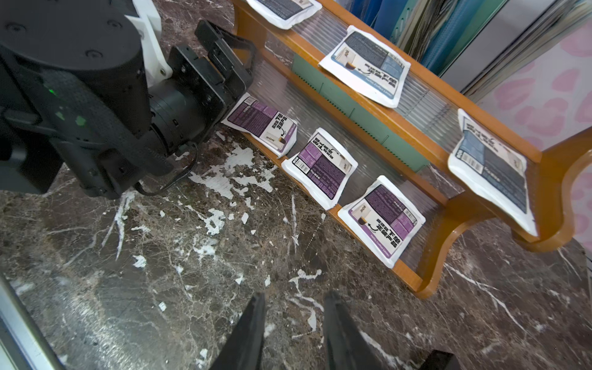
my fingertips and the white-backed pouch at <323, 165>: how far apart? 0.248 m.
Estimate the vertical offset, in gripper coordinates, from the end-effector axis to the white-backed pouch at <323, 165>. 0.030 m down.
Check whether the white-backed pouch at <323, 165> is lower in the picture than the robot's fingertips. No.
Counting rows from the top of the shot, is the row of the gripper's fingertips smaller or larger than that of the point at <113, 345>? Smaller.
